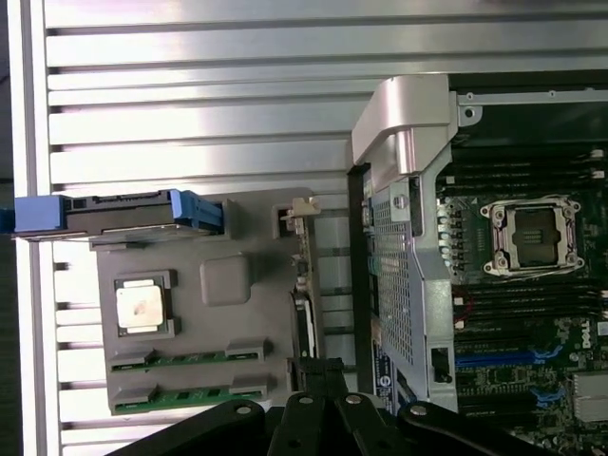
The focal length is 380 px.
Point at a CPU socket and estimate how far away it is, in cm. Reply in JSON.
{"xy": [533, 230], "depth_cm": 36.5}
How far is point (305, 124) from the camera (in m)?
0.384
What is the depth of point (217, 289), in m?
0.234
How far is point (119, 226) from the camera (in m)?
0.223
